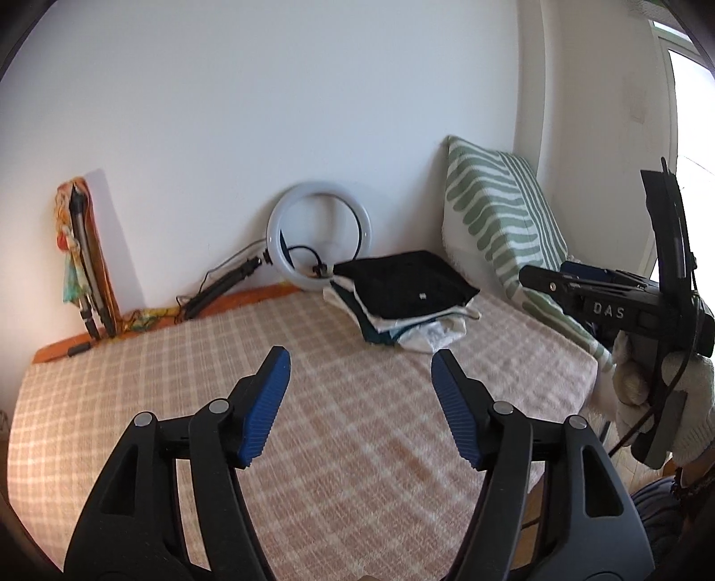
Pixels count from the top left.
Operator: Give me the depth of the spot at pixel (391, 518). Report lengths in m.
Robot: 0.210
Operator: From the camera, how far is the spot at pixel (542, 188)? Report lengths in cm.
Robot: 100.6
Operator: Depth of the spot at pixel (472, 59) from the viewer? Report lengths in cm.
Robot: 65.1
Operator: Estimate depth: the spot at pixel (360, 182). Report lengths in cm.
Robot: 65.5
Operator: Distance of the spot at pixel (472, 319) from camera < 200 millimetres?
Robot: nope
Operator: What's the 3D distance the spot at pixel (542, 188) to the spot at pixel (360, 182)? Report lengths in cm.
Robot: 92.5
